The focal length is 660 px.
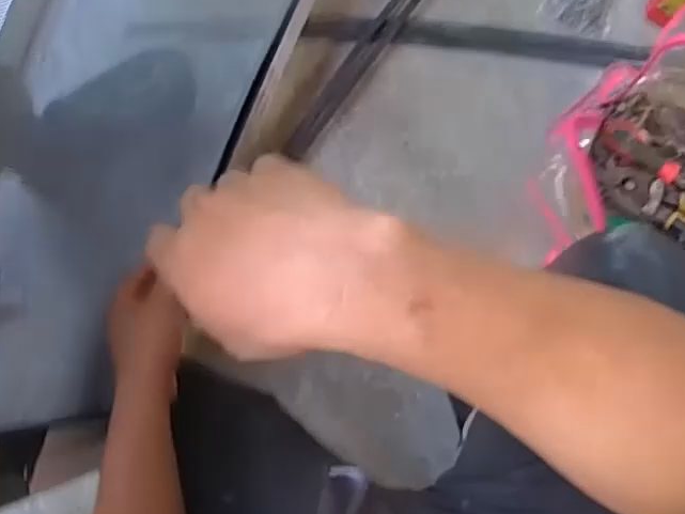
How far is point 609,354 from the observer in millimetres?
248

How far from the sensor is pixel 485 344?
0.250 metres

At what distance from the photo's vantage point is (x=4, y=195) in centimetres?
78.4

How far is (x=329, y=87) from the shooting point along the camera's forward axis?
791 millimetres

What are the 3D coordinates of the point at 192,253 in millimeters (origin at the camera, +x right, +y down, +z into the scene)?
(-66, -2, 285)

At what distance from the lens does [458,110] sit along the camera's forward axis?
0.780 m

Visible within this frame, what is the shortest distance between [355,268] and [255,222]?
49mm

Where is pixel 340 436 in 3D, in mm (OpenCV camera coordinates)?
(-3, 200, 718)

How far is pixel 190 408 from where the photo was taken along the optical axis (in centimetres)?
53.0

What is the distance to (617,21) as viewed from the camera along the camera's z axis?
0.776 meters

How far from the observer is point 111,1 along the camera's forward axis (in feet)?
2.763

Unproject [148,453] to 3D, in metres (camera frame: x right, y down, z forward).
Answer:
(-0.146, 0.148, 0.463)

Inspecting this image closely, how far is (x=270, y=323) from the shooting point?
264 millimetres
